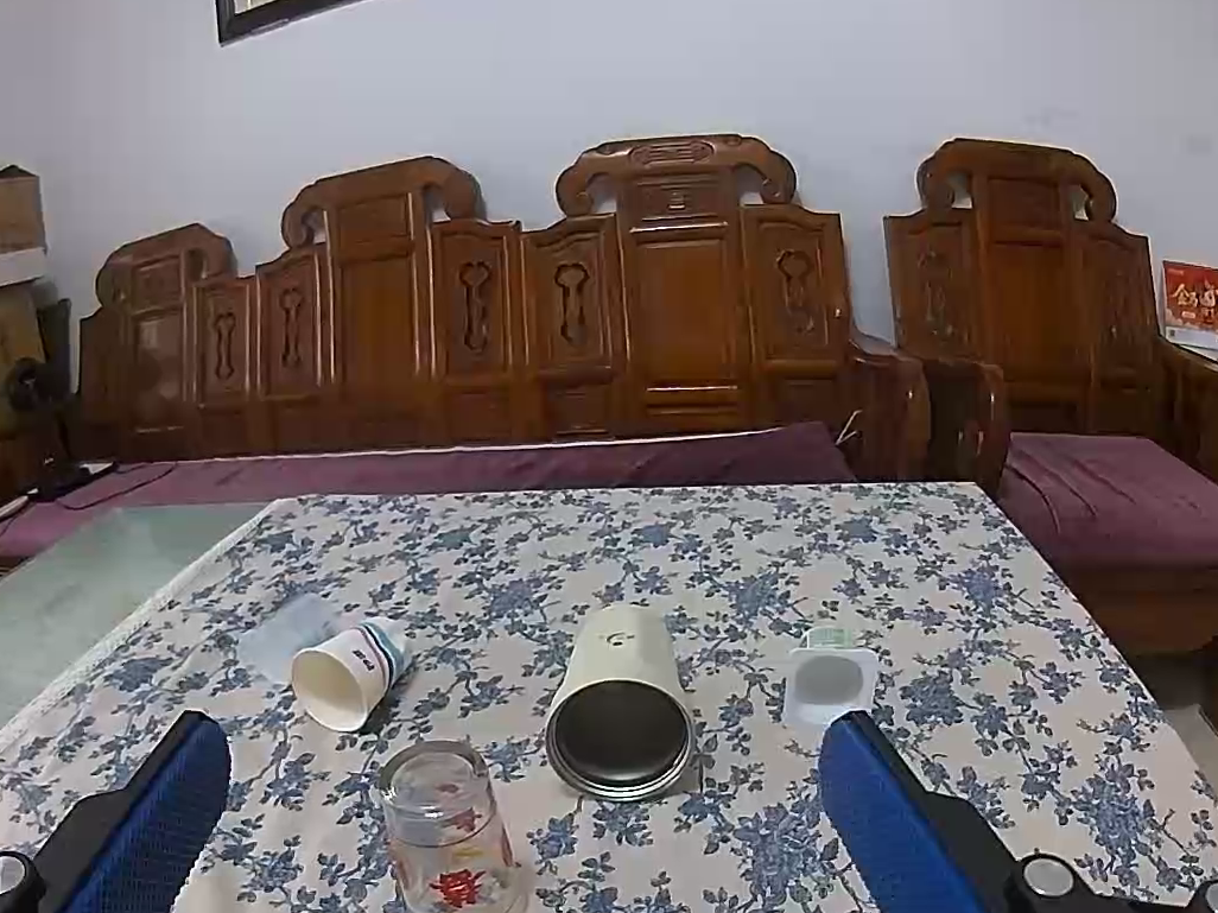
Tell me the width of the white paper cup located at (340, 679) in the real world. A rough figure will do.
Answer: 6 cm
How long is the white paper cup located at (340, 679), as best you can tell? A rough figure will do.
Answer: 10 cm
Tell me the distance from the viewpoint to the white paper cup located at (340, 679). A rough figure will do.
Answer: 52 cm
